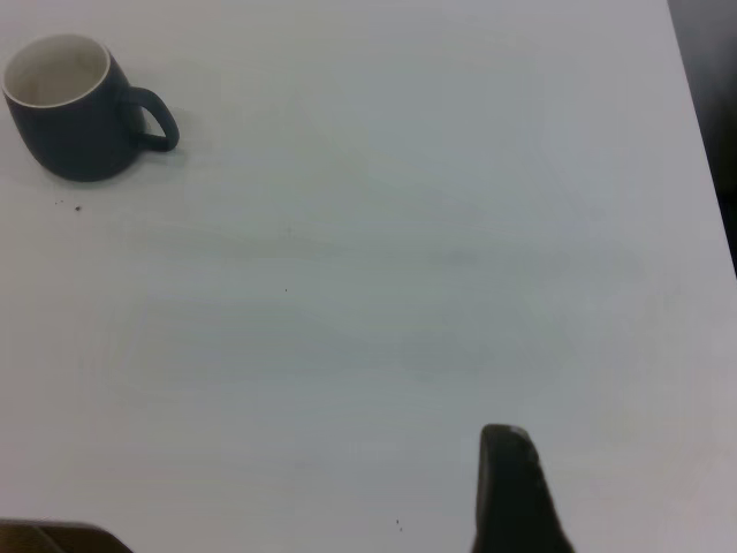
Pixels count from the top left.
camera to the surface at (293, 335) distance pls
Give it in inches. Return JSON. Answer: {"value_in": 20.3}
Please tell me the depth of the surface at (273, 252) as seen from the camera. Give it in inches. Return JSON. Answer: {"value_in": 21.7}
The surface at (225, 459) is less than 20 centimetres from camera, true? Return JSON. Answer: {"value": false}
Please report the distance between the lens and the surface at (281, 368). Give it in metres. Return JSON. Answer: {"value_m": 0.502}
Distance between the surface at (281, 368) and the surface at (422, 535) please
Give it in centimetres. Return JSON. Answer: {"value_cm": 14.9}
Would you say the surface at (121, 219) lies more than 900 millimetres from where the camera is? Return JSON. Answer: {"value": false}
